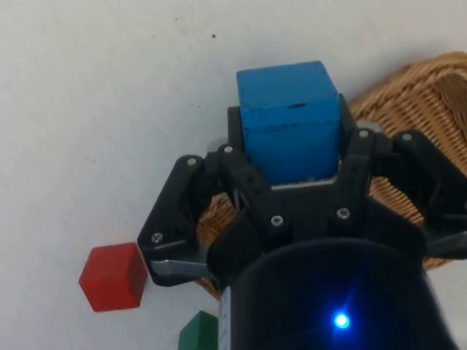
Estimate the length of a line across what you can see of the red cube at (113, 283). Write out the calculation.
Actual size ≈ 6.7 cm
Edge pixels: (108, 246), (117, 309)
Apparent size = √((117 − 108)² + (309 − 246)²) = 64 px
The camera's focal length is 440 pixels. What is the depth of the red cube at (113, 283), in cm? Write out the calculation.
Distance = focal length × actual size ÷ apparent size = 440 × 6.7 ÷ 64 = 46.1 cm
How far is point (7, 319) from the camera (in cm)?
55.1
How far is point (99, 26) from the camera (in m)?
0.35
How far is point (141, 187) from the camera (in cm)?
43.8
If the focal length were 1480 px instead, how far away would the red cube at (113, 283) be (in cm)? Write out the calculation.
Distance = focal length × actual size ÷ apparent size = 1480 × 6.7 ÷ 64 = 154.9 cm
